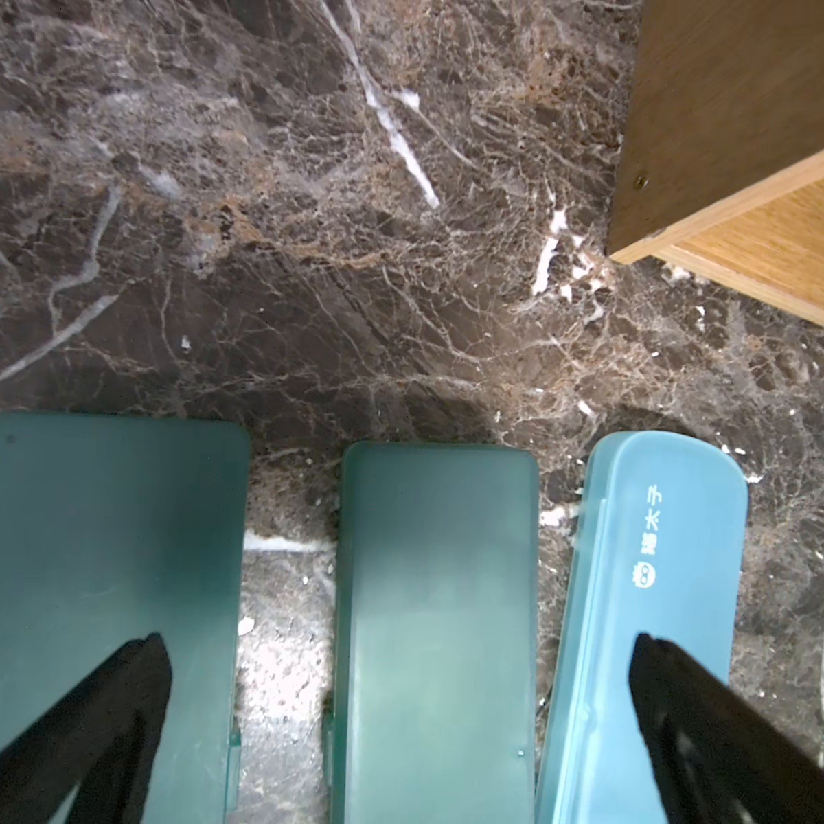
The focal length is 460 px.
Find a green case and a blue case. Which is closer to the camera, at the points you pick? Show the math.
Green case: pixel (106, 522), depth ≈ 12.6 cm
Blue case: pixel (660, 542), depth ≈ 18.6 cm
Depths: 12.6 < 18.6
Closer to the camera: green case
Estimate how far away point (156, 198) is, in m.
0.16
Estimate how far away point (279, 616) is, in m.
0.16
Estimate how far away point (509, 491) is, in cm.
16.1
